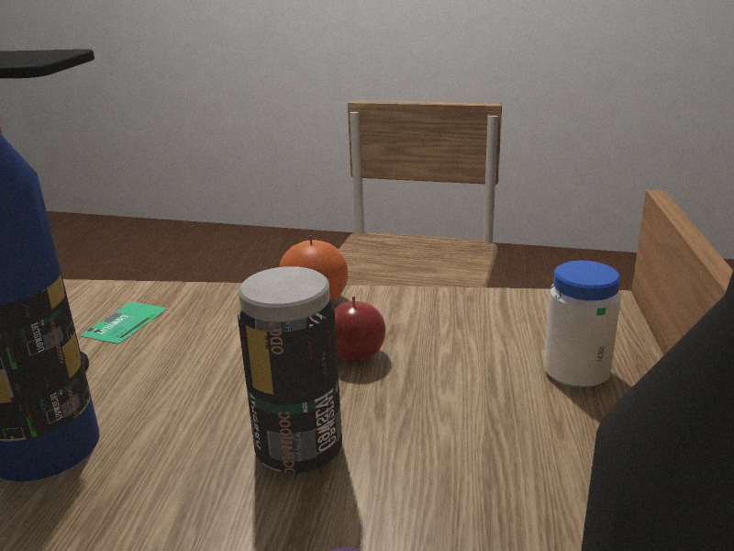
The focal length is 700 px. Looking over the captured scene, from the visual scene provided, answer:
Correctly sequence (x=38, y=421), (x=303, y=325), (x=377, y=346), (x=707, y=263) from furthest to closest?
(x=377, y=346) → (x=707, y=263) → (x=38, y=421) → (x=303, y=325)

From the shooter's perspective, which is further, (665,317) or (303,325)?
(665,317)

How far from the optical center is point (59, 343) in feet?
1.760

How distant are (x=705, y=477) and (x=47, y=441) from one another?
507 mm

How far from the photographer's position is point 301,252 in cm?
77.9

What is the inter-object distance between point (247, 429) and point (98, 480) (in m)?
0.125

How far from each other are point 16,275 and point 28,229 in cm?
3.4

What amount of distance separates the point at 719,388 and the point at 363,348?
506mm

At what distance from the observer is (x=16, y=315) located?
1.649 ft

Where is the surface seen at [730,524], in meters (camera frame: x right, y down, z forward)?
(0.090, 0.062, 0.173)

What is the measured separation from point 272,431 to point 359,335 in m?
0.164

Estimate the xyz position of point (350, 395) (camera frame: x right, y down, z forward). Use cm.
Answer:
(-1.6, 11.1, 64.8)

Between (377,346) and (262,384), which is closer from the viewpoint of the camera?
(262,384)

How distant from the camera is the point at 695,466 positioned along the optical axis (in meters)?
0.180

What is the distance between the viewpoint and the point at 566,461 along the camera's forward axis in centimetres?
55.6

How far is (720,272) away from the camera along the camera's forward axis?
0.584 m

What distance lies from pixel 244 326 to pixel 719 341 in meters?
0.370

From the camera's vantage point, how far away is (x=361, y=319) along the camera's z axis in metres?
0.674

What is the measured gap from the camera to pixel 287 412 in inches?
20.54

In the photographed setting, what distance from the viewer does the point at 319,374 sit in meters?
0.518

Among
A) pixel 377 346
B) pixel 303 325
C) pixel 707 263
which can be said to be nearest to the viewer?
pixel 303 325

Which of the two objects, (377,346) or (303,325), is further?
(377,346)

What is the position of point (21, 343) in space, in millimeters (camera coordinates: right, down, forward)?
(-253, 50, 512)
